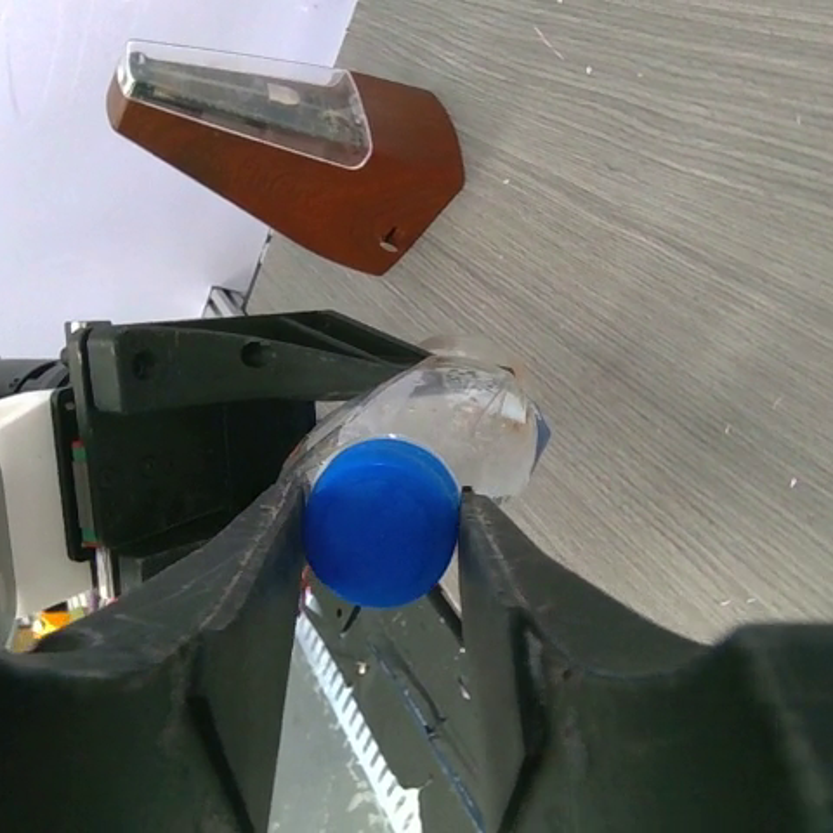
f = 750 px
Query: Were both items moved onto the same ray from the camera without changing their distances, which would be the occluder, the bottle seen at (478,417) or the brown metronome seen at (320,143)?
Result: the bottle
Query: A graduated filter darkens the photo progressively toward its bottom edge. Which of the brown metronome seen at (320,143) or the blue cap seen at (386,493) gets darkened more?
Result: the blue cap
Query: Poking the brown metronome seen at (320,143) so it drifts toward the bottle seen at (478,417): left or right side, as the camera sees it?
Result: left
Query: If something were placed exactly halfway between the brown metronome seen at (320,143) and the bottle seen at (478,417), would it appear to the right of the brown metronome seen at (320,143)?
Result: yes
Query: If a radar at the camera scanned the scene, which of the bottle seen at (478,417) or the blue cap seen at (386,493) would give the shorter echo delay?
Result: the blue cap
